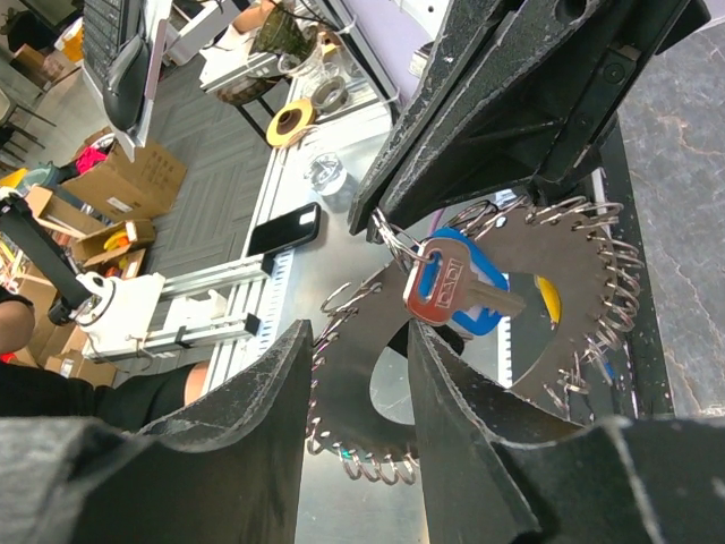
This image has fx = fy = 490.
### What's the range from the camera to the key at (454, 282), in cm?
Around 14.6 centimeters.

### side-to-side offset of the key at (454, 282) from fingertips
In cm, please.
2.9 centimeters right to line up with the key at (454, 282).

